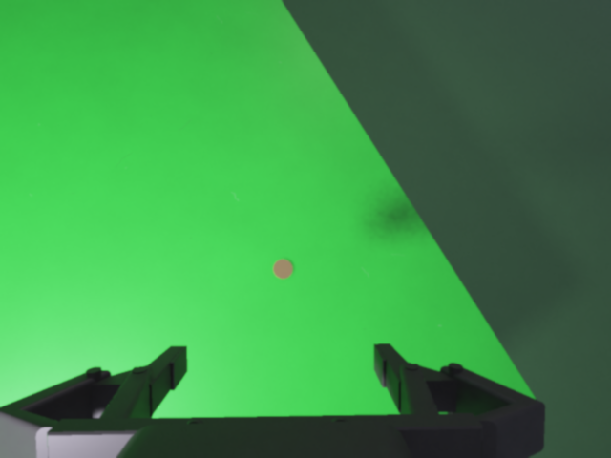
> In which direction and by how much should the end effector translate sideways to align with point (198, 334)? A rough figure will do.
left 8 cm
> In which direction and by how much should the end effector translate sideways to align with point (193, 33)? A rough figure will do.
left 11 cm
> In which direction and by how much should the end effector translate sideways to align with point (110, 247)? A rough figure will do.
left 16 cm
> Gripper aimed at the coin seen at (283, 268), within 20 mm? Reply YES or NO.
YES
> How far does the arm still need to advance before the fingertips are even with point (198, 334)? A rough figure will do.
15 cm
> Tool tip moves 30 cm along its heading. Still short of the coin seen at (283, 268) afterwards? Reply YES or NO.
NO
